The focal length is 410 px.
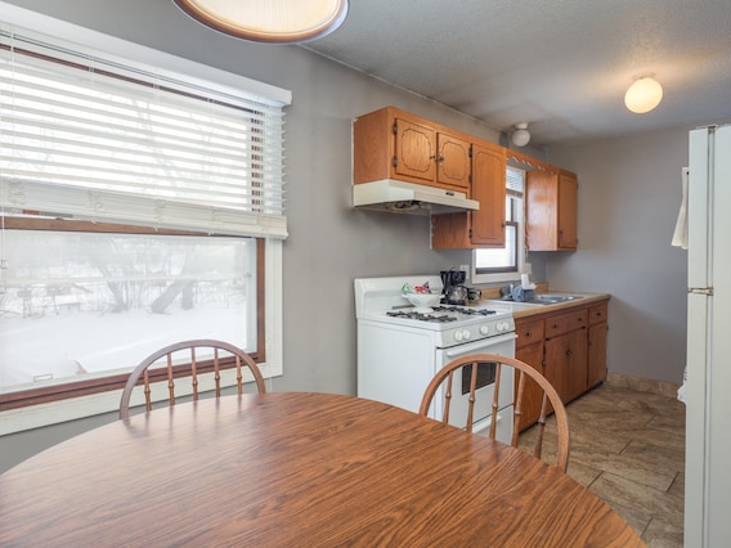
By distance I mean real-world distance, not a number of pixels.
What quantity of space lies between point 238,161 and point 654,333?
3921 mm

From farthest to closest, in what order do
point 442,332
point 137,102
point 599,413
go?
point 599,413 → point 442,332 → point 137,102

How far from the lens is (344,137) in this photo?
251cm

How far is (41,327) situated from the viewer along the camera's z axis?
159 centimetres

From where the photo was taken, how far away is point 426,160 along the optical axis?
8.41 ft

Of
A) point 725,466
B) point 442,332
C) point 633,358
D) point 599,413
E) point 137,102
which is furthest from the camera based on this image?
point 633,358

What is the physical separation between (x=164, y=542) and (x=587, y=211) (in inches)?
178

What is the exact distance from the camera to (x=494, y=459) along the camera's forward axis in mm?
919

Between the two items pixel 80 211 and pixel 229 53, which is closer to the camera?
pixel 80 211

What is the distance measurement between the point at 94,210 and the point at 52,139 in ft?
0.93

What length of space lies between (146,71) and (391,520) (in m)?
1.90

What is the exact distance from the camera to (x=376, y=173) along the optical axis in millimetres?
2405

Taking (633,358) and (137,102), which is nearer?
(137,102)

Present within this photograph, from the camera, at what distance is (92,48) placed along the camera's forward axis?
5.25ft

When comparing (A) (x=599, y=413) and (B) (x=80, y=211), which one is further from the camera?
(A) (x=599, y=413)

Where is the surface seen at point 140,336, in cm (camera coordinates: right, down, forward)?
(-97, 27, 183)

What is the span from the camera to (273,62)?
7.13 ft

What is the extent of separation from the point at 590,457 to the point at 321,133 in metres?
2.60

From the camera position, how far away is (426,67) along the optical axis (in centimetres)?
253

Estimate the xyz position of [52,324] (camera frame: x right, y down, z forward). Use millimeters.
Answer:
(-1184, 192, 1609)

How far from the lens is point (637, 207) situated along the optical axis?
3.88 m

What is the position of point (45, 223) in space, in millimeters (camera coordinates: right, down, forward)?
(-1182, -188, 1575)

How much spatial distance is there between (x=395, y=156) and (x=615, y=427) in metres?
2.58
